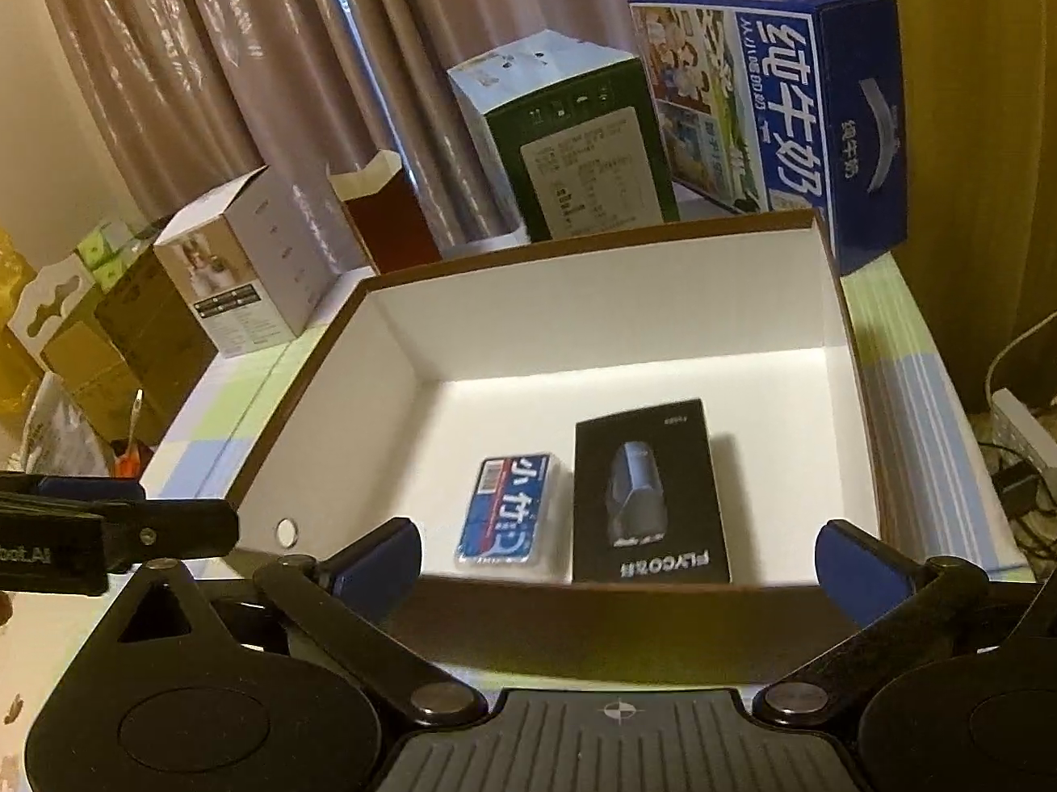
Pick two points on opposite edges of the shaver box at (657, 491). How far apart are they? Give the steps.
Actual span ≈ 7.9 cm
Endpoints: (574, 491), (715, 491)
Span in the image = 715 − 574 = 141 px
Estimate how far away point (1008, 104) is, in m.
0.52
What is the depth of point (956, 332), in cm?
72.9
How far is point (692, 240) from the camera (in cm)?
37.8
